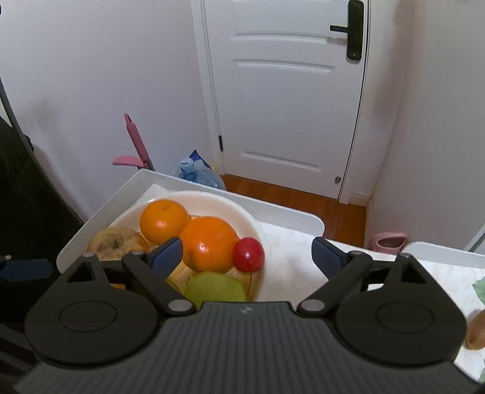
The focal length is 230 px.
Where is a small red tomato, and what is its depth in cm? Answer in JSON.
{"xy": [248, 252], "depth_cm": 19.8}
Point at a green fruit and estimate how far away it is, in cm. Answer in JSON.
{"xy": [208, 286], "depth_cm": 16.5}
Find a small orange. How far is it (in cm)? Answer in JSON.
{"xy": [209, 238], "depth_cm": 20.5}
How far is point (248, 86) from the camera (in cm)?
106.5
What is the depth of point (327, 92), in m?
0.926
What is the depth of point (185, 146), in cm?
117.8
